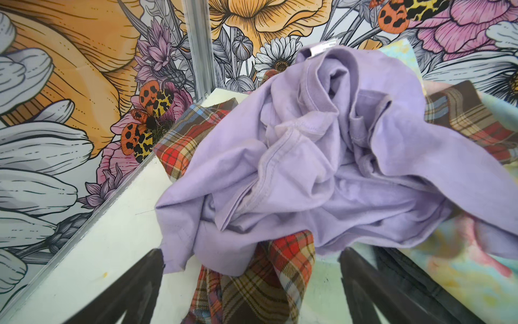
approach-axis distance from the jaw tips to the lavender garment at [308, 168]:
0.046 m.
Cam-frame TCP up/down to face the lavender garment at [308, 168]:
Up.
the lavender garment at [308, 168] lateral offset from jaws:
0.040 m right.
